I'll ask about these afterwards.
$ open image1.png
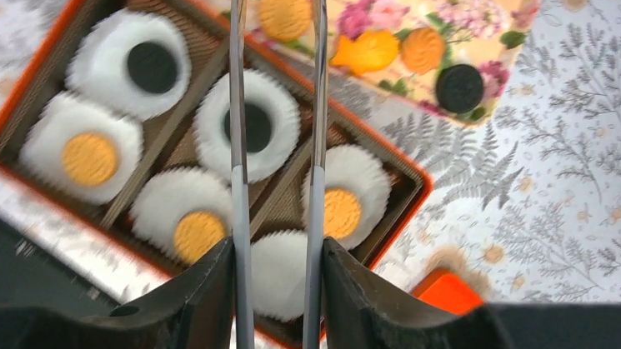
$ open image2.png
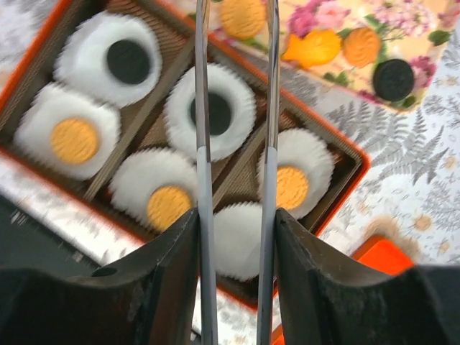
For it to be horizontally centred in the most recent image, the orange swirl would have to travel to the left.
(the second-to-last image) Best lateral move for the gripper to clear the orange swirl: left.
